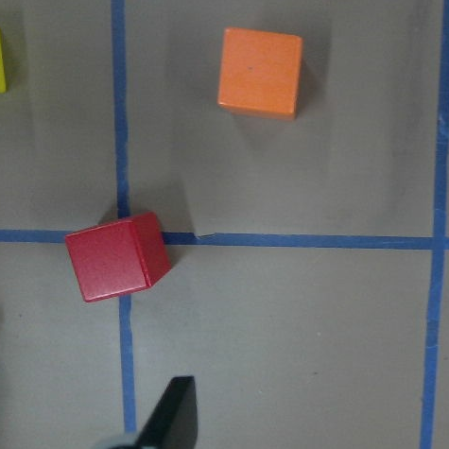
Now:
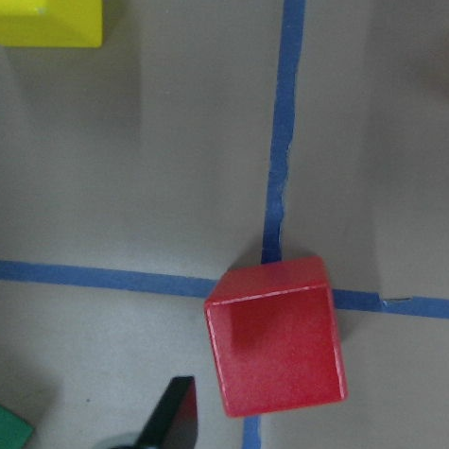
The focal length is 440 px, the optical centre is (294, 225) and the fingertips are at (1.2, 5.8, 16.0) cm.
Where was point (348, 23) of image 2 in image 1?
[155, 66]
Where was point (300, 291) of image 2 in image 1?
[116, 224]
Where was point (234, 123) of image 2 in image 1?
[91, 132]
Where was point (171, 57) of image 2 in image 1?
[49, 94]
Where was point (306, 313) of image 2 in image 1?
[122, 237]
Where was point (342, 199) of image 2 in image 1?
[164, 175]
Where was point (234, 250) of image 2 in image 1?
[99, 211]
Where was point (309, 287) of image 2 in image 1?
[121, 222]
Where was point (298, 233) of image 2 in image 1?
[138, 198]
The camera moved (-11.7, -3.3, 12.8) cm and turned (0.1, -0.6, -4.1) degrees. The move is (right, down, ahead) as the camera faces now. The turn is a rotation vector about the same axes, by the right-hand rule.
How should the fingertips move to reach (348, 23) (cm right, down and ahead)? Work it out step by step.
Same point in image 1: (155, 66)
Lens distortion: small
Without the rotation = (155, 66) rotated by (-0.1, 0.6, 4.1) degrees = (172, 58)
Parallax in x = 172 - 348 = -176 px
Pixels from centre = 172 - 294 = -122 px
Depth = (focal length * move right - pixels from centre * move ahead) / parallax = (440 * (-11.7) - (-122) * 12.8) / (-176) = (-5148 - (-1561.6)) / (-176) = -3586.4 / (-176) = 20.4 cm
Right of the camera = (x - centre x) * depth / focal length = (348 - 294) * 20.4 / 440 = 2.5 cm
Down from the camera = (y - centre y) * depth / focal length = (23 - 225) * 20.4 / 440 = -9.4 cm
Offset = (right, down, depth) - fingertips = (2.5, -9.4, 20.4) - (1.2, 5.8, 16.0) = (1.3, -15.2, 4.4) cm
If I closed now, would that point be between the fingertips? no
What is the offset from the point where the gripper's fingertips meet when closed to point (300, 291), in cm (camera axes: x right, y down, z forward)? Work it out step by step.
Same point in image 1: (116, 224)
Lens distortion: small
Without the rotation = (116, 224) rotated by (-0.1, 0.6, 4.1) degrees = (122, 212)
Parallax in x = 122 - 300 = -178 px
Pixels from centre = 122 - 294 = -172 px
Depth = (focal length * move right - pixels from centre * move ahead) / parallax = (440 * (-11.7) - (-172) * 12.8) / (-178) = (-5148 - (-2201.6)) / (-178) = -2946.4 / (-178) = 16.6 cm
Right of the camera = (x - centre x) * depth / focal length = (300 - 294) * 16.6 / 440 = 0.2 cm
Down from the camera = (y - centre y) * depth / focal length = (291 - 225) * 16.6 / 440 = 2.5 cm
Offset = (right, down, depth) - fingertips = (0.2, 2.5, 16.6) - (1.2, 5.8, 16.0) = (-1.0, -3.3, 0.6) cm
If I closed now, would that point be between the fingertips? no
